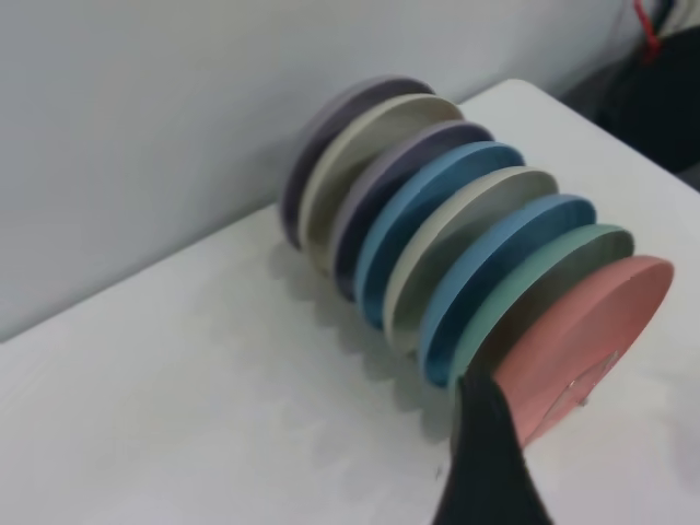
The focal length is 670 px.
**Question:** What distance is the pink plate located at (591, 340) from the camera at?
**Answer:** The camera sees the pink plate located at (591, 340) at a depth of 18 in.

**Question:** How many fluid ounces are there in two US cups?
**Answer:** There are 16 US fluid ounces in two US cups.

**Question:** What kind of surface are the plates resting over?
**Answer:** A white tabletop

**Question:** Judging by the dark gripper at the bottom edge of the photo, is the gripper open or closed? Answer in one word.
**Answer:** Closed

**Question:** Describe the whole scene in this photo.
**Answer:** A row of colourful plates stands upright on a white surface beside a pale wall. The plates come in shades of purple, cream, blue, green and pink, and the nearest one seems to be held by a thin wire rack. A dark gripper reaches in from the bottom edge, and a dark object with something red near it is in the top right corner.

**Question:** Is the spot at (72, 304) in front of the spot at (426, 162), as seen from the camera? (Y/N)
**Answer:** N

